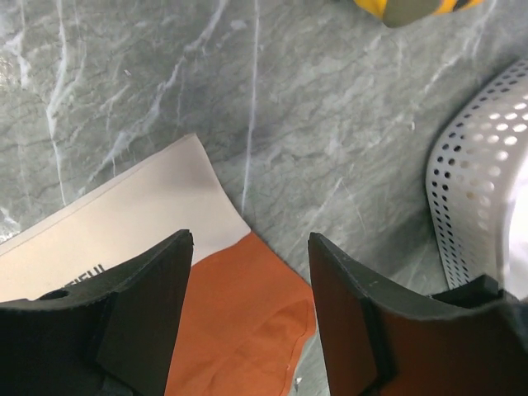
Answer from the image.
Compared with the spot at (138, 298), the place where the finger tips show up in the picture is higher.
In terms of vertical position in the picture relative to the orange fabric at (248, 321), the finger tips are further up.
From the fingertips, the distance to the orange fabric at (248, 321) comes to 5.1 in.
